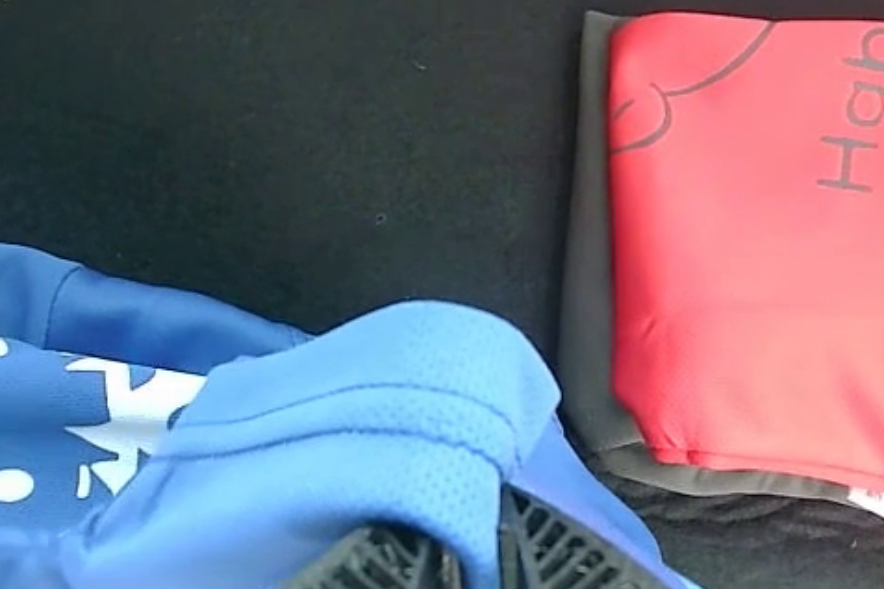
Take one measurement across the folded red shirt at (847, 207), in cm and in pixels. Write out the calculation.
True span ≈ 14.3 cm
Edges: (834, 501), (856, 20)
Apparent span = √((856 − 834)² + (501 − 20)²) = 482 px
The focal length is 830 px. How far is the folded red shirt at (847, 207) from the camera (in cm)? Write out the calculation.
Distance from the camera = focal length × true span / apparent span = 830 × 14.3 / 482 = 24.6 cm
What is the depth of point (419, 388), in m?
0.129
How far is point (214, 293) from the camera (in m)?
0.259
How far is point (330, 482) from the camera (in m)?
0.122
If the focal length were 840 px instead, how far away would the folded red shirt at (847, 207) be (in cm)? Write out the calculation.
Distance from the camera = focal length × true span / apparent span = 840 × 14.3 / 482 = 24.9 cm
